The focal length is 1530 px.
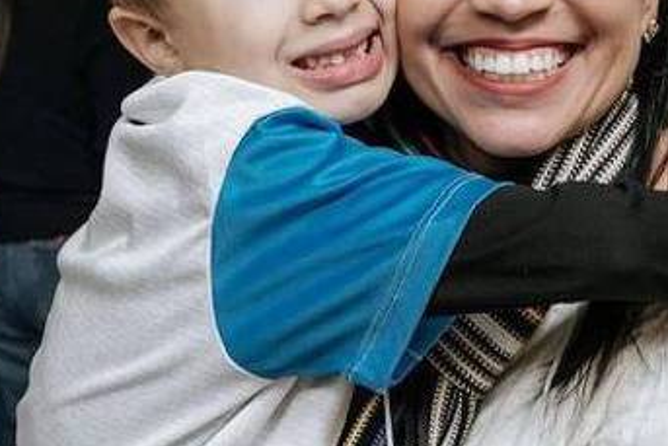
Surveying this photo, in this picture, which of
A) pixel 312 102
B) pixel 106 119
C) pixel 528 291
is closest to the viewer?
pixel 528 291

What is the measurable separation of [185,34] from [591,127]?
28cm

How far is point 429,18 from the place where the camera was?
101 cm

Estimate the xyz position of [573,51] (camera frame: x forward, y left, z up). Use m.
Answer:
(0.99, -0.16, 0.11)

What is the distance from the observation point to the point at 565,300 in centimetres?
85

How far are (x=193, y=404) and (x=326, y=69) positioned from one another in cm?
25

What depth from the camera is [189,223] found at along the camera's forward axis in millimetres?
890

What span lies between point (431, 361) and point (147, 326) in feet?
0.58

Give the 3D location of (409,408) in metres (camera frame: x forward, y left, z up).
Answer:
(0.94, -0.05, -0.11)

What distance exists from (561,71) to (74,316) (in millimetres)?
350

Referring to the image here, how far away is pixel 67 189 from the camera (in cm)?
321

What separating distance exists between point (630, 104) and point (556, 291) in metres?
0.24

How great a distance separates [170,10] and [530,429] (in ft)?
1.20

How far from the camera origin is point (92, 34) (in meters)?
3.13

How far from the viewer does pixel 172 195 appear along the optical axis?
2.98 ft

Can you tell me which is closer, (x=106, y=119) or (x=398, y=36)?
(x=398, y=36)

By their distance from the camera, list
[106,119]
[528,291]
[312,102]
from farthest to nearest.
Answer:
1. [106,119]
2. [312,102]
3. [528,291]

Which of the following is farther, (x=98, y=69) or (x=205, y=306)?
(x=98, y=69)

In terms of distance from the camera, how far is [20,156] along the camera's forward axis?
3.24 meters

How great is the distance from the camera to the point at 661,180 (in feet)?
3.28

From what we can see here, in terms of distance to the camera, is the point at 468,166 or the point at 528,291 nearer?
the point at 528,291

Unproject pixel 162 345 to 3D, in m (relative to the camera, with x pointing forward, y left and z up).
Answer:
(0.90, 0.10, -0.07)

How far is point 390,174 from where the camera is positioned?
0.86 meters
